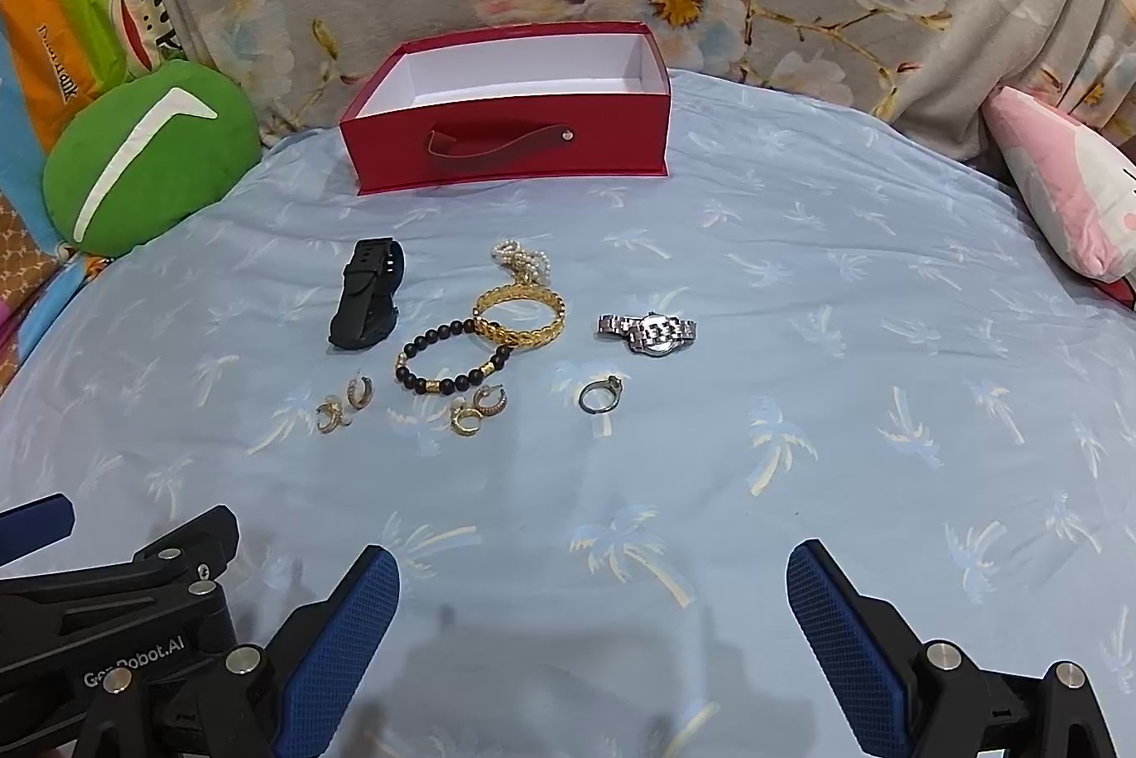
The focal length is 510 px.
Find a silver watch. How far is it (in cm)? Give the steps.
Pixel: (647, 333)
Edge pixels: (598, 325), (694, 342)
Size in the image = √((694 - 598)² + (342 - 325)²) = 97 px
Real size ≈ 5.7 cm
Distance from the camera = focal length × real size / size in the image = 510 × 5.7 / 97 = 30.0 cm
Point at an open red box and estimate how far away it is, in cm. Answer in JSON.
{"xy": [510, 120], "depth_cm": 41.9}
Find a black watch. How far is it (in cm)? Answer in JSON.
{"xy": [368, 294], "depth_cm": 29.7}
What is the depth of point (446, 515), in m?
0.220
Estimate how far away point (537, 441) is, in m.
0.248
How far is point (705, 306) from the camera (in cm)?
32.3
